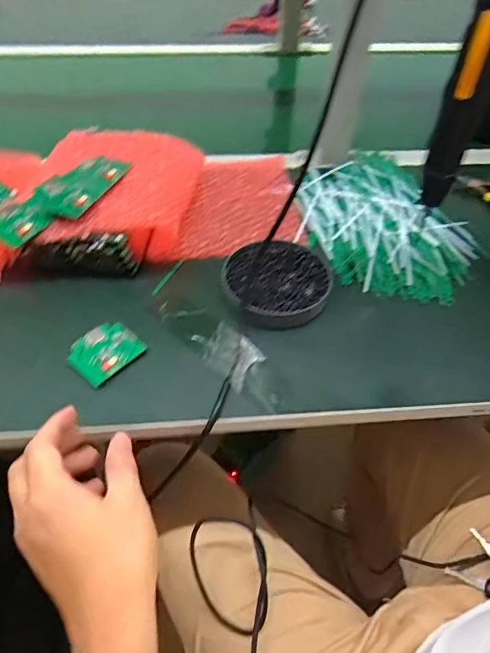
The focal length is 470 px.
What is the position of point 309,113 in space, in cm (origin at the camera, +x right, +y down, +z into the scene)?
(15.0, -49.3, 109.7)

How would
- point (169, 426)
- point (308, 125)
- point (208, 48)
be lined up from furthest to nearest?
point (308, 125), point (208, 48), point (169, 426)

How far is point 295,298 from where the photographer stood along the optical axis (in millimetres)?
499

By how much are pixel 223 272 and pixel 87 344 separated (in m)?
0.166

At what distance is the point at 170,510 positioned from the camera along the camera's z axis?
1.714ft

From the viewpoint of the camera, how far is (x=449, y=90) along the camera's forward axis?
0.910m

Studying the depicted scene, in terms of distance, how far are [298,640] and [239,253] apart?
395mm

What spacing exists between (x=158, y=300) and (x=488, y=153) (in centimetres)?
56.7

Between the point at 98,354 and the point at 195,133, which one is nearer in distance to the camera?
the point at 98,354

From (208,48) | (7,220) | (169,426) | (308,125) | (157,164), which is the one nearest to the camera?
(169,426)

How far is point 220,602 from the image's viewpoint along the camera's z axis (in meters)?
0.464

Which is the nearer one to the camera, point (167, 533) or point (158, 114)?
point (167, 533)

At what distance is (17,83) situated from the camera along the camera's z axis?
1.106 meters

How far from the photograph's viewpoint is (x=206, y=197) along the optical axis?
2.070 feet

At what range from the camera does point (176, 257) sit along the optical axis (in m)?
0.548

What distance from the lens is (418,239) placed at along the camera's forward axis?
22.45 inches

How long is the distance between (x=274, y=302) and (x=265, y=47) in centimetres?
84.4

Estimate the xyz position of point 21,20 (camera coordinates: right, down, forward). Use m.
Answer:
(-0.578, -0.793, 1.229)

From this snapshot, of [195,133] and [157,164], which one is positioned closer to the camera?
[157,164]

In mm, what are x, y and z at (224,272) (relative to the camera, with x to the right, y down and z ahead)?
(-23, -60, 527)

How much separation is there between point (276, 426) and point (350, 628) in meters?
0.228

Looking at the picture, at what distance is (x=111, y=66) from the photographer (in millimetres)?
1023

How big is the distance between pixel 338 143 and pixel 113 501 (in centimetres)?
122.0
